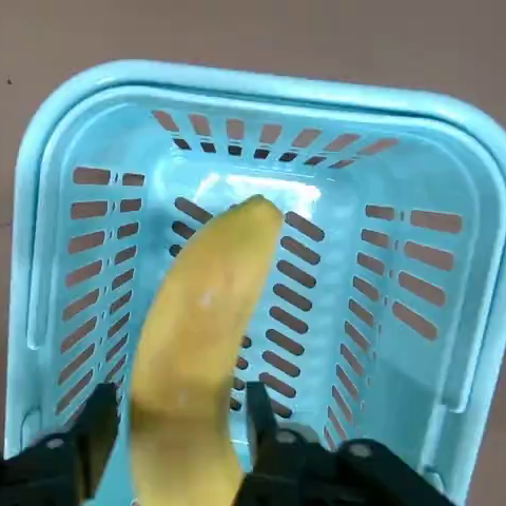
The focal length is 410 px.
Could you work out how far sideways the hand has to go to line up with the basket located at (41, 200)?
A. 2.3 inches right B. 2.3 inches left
B. 2.3 inches left
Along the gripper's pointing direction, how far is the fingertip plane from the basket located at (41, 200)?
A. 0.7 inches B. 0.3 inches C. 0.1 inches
A. 0.7 inches
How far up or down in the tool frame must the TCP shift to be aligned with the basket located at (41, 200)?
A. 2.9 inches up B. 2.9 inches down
A. 2.9 inches up
